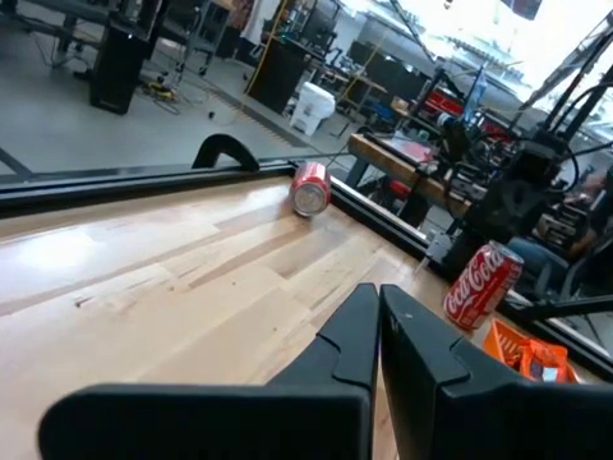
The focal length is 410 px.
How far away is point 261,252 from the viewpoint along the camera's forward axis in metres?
0.503

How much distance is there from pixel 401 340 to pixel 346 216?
2.291ft

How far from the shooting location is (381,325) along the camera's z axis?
8.6 cm

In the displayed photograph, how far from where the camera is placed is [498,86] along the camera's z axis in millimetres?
4705

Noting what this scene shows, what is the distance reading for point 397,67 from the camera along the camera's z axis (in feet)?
16.641

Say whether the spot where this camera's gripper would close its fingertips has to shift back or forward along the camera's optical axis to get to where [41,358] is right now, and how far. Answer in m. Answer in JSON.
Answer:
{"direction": "forward", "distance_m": 0.155}

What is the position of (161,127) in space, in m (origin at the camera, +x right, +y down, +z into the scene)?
(-1.127, -0.806, 3.359)

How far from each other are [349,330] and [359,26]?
5609mm

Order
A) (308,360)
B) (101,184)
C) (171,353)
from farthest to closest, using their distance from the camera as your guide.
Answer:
(101,184) → (171,353) → (308,360)

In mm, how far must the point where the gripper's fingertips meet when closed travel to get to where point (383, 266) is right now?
544

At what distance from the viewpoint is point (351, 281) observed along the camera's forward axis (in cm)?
54.4

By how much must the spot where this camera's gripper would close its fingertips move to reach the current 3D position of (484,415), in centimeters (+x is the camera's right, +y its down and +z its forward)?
(0.0, 0.1, -6.3)

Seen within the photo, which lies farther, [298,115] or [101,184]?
[298,115]

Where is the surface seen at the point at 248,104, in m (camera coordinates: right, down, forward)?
(-0.723, -1.595, 5.348)

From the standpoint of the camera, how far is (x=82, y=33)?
11.772 feet

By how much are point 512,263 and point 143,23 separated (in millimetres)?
4153

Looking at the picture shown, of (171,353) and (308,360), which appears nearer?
(308,360)

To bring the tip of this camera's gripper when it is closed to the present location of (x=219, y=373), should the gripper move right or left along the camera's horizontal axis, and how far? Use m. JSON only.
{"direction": "left", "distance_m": 0.084}

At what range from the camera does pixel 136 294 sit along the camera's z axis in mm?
347

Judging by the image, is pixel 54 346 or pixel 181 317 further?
pixel 181 317

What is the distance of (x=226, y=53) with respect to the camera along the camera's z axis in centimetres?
578.4

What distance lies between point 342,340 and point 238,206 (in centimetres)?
52.8

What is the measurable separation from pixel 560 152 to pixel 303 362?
631 mm

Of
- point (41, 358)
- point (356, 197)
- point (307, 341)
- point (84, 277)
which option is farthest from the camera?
point (356, 197)

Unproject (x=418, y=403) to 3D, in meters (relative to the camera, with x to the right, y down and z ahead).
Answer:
(0.019, 0.030, 0.069)

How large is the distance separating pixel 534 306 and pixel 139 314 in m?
0.636

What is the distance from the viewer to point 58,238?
1.193ft
